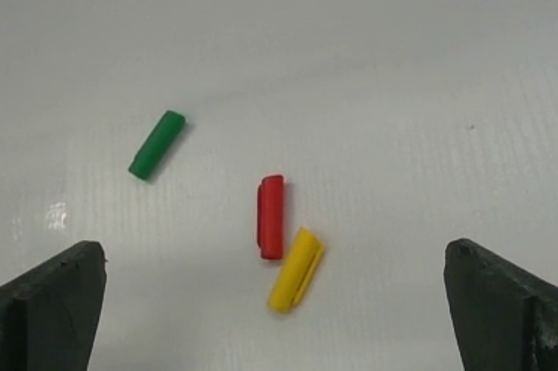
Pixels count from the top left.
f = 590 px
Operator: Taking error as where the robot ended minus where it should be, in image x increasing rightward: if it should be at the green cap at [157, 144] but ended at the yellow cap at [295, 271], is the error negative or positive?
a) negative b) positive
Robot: b
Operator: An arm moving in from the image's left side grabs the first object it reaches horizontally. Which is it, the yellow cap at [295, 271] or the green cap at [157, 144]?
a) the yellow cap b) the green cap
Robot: b
